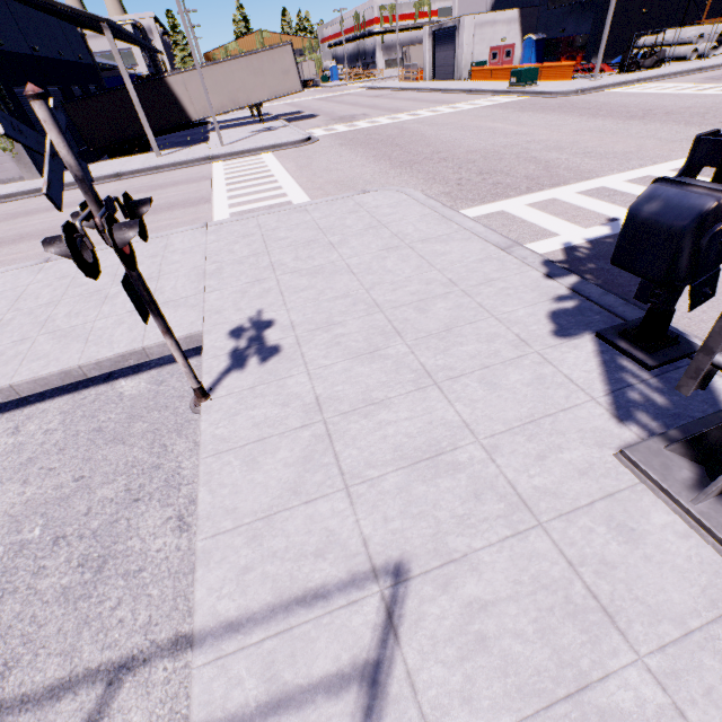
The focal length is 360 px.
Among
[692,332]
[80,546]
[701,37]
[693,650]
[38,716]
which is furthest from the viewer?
[701,37]

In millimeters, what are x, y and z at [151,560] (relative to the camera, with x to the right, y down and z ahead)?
(-1741, 1657, 3004)

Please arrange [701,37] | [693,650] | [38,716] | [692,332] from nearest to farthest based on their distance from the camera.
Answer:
[693,650] → [38,716] → [692,332] → [701,37]

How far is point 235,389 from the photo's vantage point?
418cm

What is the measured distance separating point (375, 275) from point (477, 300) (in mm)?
1770

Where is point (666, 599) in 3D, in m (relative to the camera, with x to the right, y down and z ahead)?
(1.88, 1.47, 2.22)

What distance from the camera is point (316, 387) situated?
4.05 m

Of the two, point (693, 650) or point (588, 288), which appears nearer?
point (693, 650)

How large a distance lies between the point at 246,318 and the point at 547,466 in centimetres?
431

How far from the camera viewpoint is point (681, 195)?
9.25 ft

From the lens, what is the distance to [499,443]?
321 centimetres

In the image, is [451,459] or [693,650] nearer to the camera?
[693,650]

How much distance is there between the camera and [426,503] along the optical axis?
2.86m

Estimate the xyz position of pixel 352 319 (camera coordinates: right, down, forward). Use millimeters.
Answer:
(-118, -573, 5027)

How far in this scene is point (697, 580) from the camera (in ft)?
7.47

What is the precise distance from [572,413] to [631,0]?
45354mm

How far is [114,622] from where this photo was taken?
265 cm

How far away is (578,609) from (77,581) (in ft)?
12.2

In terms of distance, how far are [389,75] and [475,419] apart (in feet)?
289

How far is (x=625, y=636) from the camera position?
2.11 meters

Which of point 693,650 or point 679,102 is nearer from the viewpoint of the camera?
point 693,650

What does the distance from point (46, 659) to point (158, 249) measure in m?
7.61

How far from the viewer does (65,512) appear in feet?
11.5
